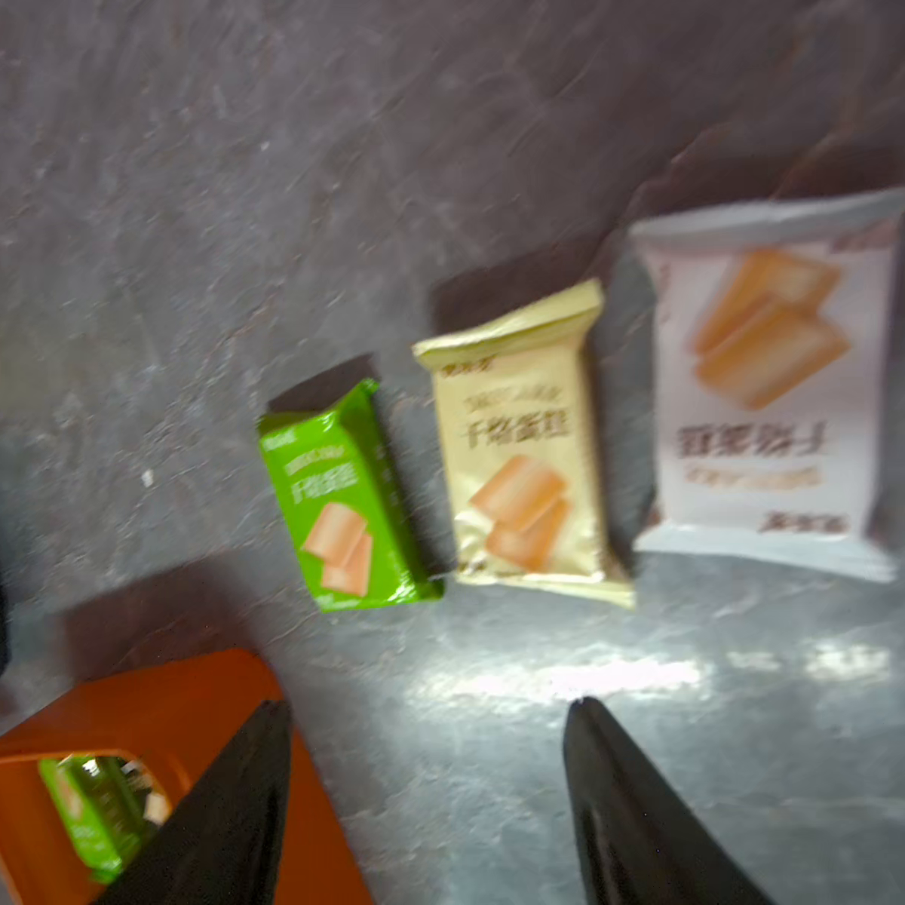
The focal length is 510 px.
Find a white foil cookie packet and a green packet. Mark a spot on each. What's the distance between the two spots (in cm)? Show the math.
White foil cookie packet: pixel (769, 274), depth ≈ 11.0 cm
Green packet: pixel (326, 457), depth ≈ 17.4 cm
Difference across the image ≈ 11.4 cm
Depth difference = 17.4 − 11.0 = 6.4 cm
Total distance = √(difference across the image² + depth difference²) = √(11.4² + 6.4²) = 13.1 cm
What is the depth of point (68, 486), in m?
0.27
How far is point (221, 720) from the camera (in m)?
0.21
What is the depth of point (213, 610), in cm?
24.2
